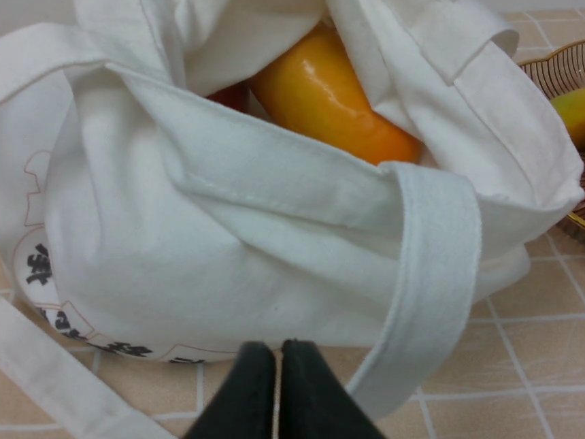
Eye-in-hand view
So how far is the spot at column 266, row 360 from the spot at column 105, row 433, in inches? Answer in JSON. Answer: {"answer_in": 8.5}
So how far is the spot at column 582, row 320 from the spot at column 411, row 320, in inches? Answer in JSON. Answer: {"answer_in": 8.2}
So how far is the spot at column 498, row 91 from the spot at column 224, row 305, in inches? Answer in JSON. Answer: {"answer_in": 6.2}
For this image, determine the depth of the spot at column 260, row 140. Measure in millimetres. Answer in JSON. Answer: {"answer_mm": 207}
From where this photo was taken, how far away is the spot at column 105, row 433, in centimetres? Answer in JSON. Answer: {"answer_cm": 28.7}
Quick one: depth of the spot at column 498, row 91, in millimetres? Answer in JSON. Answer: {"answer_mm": 285}
